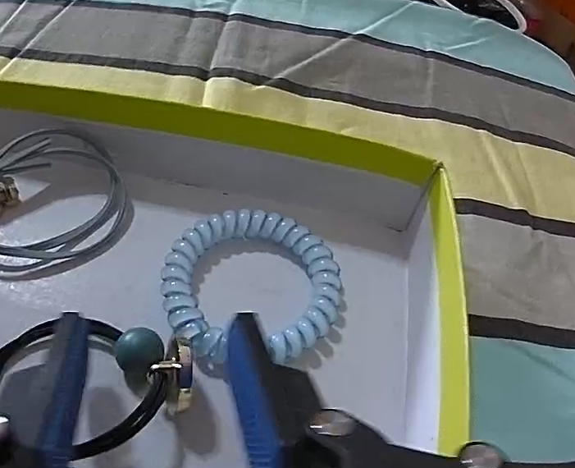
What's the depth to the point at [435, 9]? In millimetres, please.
approximately 277 mm
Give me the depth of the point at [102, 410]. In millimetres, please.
approximately 123 mm
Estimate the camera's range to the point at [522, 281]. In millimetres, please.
approximately 178 mm
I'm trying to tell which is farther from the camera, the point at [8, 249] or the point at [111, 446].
the point at [8, 249]
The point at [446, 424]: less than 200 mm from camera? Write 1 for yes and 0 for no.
1
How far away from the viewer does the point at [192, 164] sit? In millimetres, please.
approximately 165 mm
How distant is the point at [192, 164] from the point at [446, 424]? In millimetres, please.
approximately 112 mm
